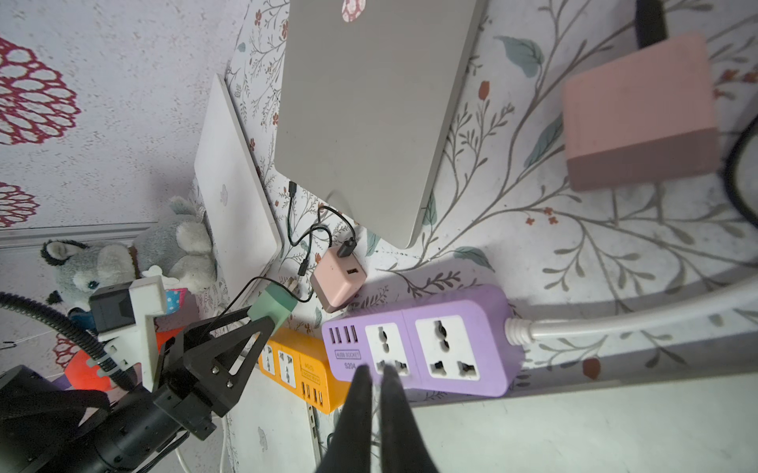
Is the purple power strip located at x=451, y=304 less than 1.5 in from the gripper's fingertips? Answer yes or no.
no

